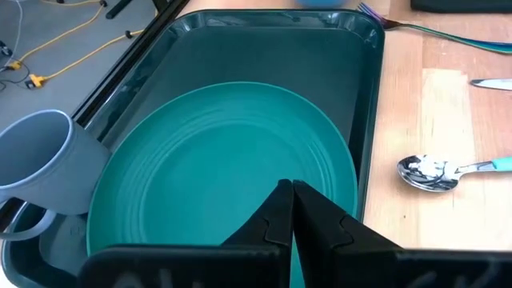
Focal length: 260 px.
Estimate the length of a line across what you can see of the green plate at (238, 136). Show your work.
True size: about 25.6 cm
Edges: (95, 190), (341, 137)
Apparent size = sqrt((341 - 95)^2 + (190 - 137)^2) = 252 px
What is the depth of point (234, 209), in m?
0.265
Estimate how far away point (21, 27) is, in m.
3.222
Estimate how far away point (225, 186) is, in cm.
28.1
